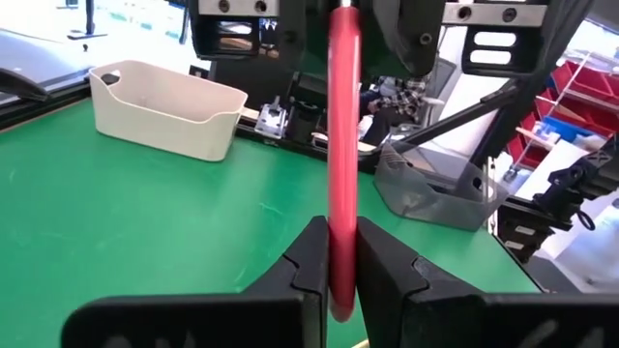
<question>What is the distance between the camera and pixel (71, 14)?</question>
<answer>3.52 m.</answer>
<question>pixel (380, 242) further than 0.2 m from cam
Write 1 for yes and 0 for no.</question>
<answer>0</answer>
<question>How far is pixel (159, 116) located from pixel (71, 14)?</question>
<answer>4.38 m.</answer>
